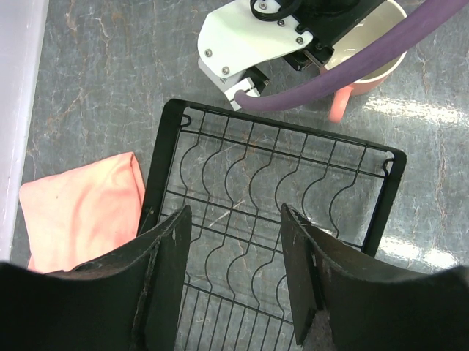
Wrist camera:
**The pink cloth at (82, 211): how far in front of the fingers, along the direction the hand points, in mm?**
163

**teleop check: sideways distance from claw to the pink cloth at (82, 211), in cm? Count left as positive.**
24.3

